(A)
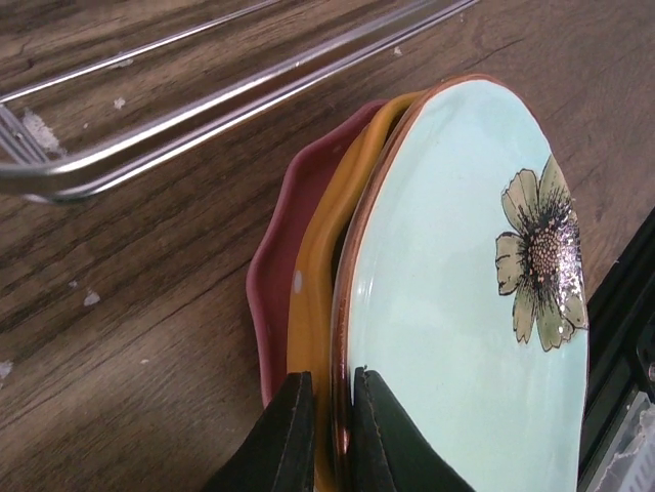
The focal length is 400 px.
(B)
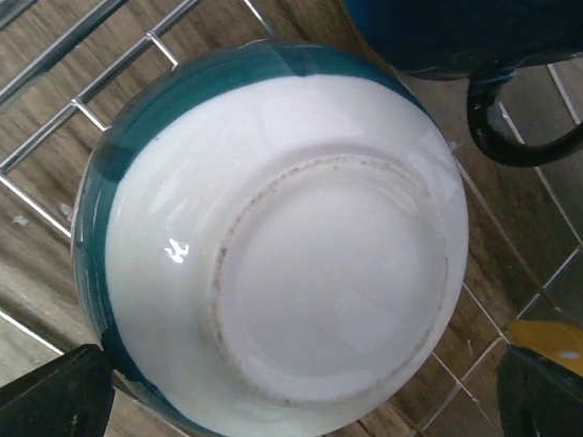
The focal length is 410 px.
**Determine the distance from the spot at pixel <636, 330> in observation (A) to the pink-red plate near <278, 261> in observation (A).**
0.31 m.

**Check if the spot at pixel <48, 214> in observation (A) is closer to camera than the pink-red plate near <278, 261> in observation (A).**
Yes.

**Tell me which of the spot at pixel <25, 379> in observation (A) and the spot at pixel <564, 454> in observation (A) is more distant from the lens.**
The spot at pixel <564, 454> in observation (A).

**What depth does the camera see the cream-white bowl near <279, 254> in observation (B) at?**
0.08 m.

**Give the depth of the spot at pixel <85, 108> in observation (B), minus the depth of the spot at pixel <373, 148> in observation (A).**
0.03 m.

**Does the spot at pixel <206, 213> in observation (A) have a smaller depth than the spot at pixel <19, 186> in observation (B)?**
No.

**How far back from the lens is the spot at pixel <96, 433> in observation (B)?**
0.09 m.

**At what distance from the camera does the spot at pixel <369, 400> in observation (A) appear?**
0.08 m.

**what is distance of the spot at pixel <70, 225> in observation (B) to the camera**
0.15 m.

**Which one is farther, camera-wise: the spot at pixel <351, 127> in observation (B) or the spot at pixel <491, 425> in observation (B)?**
The spot at pixel <491, 425> in observation (B).

